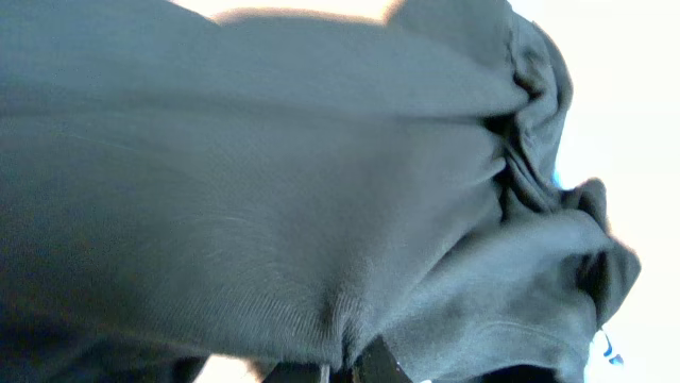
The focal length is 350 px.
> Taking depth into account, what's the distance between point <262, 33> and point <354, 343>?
They're about 173 millimeters apart.
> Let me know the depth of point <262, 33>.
It's 188 millimeters away.
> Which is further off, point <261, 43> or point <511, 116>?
Looks like point <511, 116>.
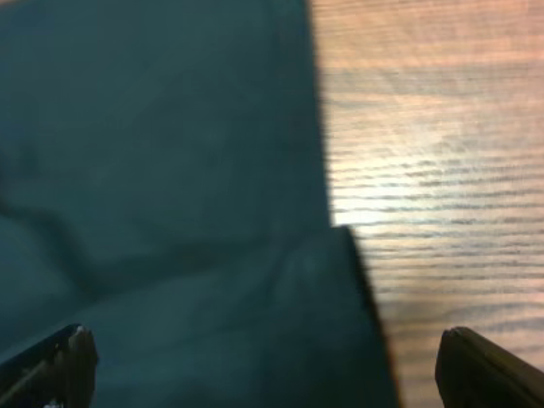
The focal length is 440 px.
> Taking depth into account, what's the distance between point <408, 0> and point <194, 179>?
They're about 121 millimeters apart.
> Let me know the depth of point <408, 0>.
It's 184 millimeters away.
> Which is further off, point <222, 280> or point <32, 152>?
Looks like point <32, 152>.
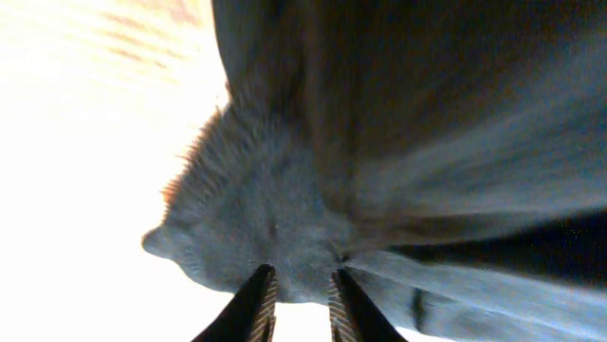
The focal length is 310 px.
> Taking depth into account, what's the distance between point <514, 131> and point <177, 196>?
They're about 97 millimeters apart.
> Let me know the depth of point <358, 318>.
It's 62 millimeters away.
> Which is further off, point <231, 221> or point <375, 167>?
Looks like point <231, 221>.
